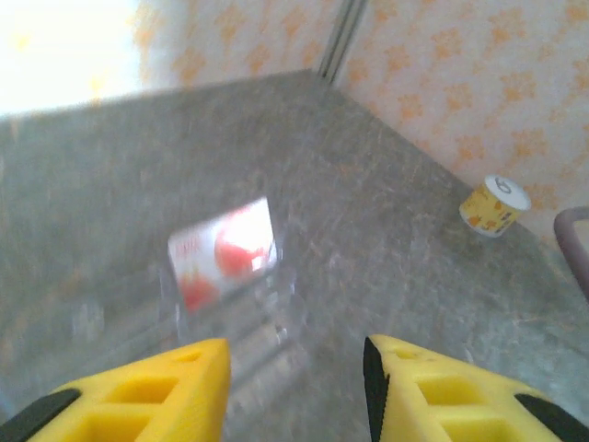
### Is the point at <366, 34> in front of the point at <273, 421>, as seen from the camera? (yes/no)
No

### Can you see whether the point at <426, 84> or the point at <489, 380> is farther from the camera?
That would be the point at <426, 84>.

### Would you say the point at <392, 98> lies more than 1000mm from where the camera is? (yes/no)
No

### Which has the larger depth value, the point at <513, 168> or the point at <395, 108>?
The point at <395, 108> sits farther back.

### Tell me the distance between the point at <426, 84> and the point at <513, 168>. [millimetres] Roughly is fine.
About 219mm.

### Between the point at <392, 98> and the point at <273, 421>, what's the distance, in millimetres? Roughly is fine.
Looks like 646mm.

